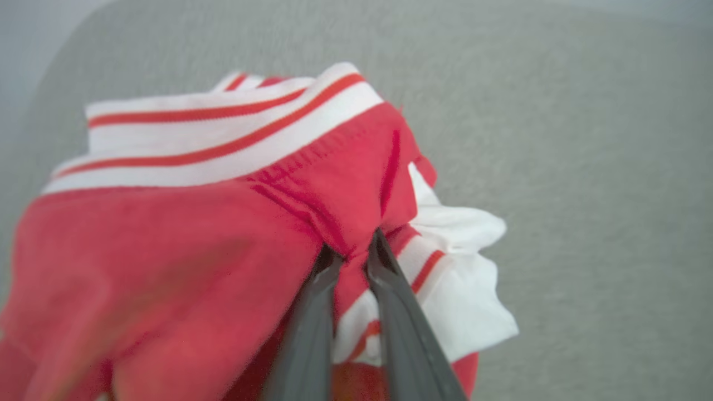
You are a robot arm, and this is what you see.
sensor-to-surface at (648, 357) distance (centimeters):
13.2
nearer to lens (the surface at (467, 151) / the surface at (576, 345)):
surface at (576, 345)
camera range to the surface at (441, 30) (centimeters):
24.2
the surface at (637, 329) vs the surface at (482, 57) farther:
surface at (482, 57)
est. distance the surface at (467, 151) to the surface at (441, 30) (centimeters):
12.9
the surface at (605, 178) camera distance (centimeters):
17.6
direct distance the surface at (637, 329)–the surface at (576, 345) (centimeters):
3.8
